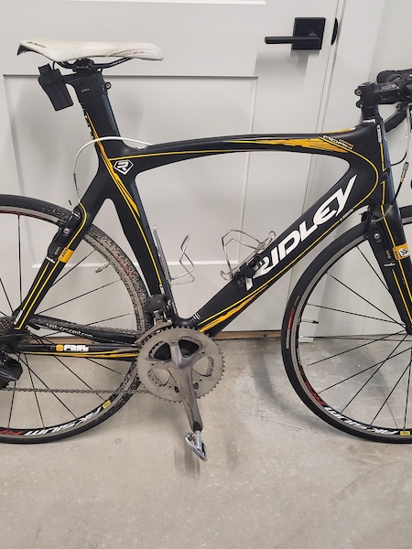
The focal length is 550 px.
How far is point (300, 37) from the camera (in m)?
1.218
